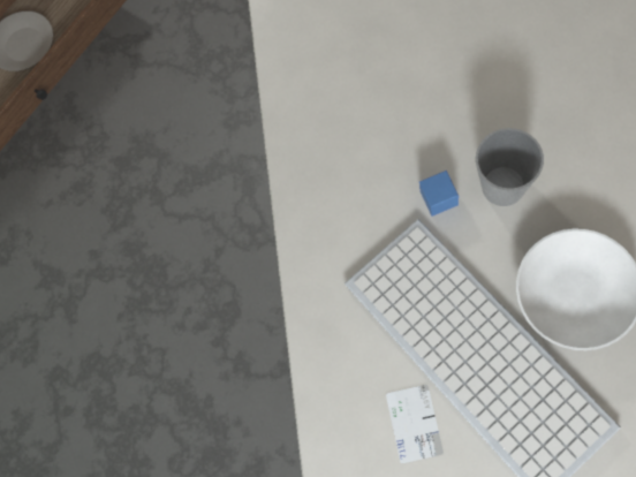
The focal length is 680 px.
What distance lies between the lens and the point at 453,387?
81.3 centimetres

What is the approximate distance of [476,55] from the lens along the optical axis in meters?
0.958

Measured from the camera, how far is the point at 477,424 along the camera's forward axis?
0.798m

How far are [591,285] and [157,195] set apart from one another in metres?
1.269

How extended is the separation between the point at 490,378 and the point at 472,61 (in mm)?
448

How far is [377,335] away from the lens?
866 millimetres

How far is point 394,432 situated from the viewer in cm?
82.6

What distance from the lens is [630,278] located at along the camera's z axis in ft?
2.629

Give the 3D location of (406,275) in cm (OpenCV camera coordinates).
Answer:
(11.4, 4.8, 86.8)

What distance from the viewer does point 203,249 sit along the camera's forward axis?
1760 millimetres

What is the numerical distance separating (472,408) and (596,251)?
0.825 feet

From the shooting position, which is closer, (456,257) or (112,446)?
(456,257)

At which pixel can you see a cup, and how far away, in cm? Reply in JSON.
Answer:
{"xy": [508, 165], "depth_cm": 89.1}

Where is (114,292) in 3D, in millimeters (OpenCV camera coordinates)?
(-512, 136, 1769)

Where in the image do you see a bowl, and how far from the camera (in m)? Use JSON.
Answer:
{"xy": [580, 289], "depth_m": 0.832}

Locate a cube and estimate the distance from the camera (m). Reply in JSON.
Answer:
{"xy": [439, 192], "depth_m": 0.866}

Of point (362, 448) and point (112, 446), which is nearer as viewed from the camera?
point (362, 448)

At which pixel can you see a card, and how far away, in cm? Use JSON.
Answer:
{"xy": [414, 424], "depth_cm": 82.4}

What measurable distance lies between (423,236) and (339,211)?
124 mm

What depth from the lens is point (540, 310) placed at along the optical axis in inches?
32.61

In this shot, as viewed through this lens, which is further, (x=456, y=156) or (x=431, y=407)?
(x=456, y=156)
